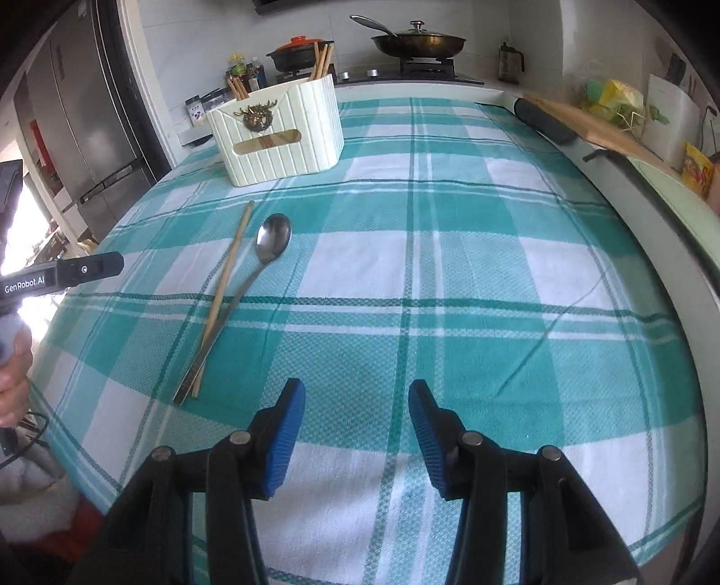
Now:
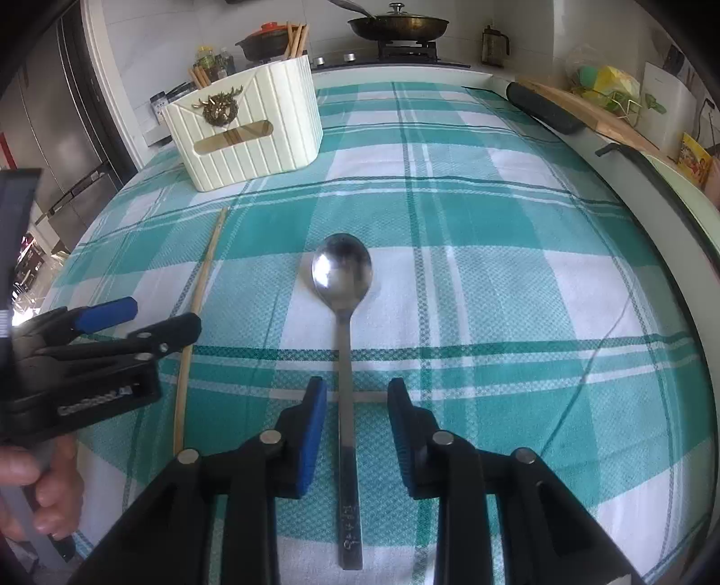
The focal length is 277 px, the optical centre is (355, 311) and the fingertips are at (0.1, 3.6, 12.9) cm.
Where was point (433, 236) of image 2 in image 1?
[424, 224]
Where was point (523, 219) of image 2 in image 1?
[504, 213]
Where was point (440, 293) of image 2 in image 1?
[423, 262]
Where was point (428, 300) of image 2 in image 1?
[413, 267]
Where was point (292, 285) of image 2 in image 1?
[310, 255]
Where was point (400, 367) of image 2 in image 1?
[386, 311]
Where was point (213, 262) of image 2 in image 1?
[244, 239]
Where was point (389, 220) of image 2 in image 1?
[390, 211]
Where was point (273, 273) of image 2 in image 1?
[295, 246]
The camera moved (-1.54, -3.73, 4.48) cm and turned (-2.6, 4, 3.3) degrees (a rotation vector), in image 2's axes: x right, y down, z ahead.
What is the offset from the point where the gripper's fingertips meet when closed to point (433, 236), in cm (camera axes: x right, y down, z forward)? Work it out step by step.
Match in image 1: (424, 224)
Lens distortion: small
With the camera's turn undone = (424, 224) rotated by (2.6, -4, -3.3) degrees = (399, 208)
Disparity in x = 399 − 433 = -34 px
Pixels from centre = 399 − 355 = 44 px
Depth = (focal length × move right − pixels from centre × move ahead) / disparity = (277 × (-1.54) − 44 × 4.48) / (-34) = (-426.58 − 197.12) / (-34) = -623.7 / (-34) = 18.3 cm
Right of the camera ≈ 5.4 cm
Down from the camera ≈ -5.2 cm
From the fingertips = (right, down, depth) − fingertips = (5.4, -5.2, 18.3) − (0.1, 3.6, 12.9) = (5.3, -8.8, 5.4) cm
Would closing now pinch that exact spot? no
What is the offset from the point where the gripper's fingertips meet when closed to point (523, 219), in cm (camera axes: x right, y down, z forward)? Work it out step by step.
Match in image 1: (504, 213)
Lens distortion: too large to triangulate
Estimated depth ≈ 18.9 cm
Right of the camera ≈ 13.8 cm
Down from the camera ≈ -7.6 cm
From the fingertips = (right, down, depth) − fingertips = (13.8, -7.6, 18.9) − (0.1, 3.6, 12.9) = (13.7, -11.2, 6.0) cm
Would closing now pinch that exact spot? no
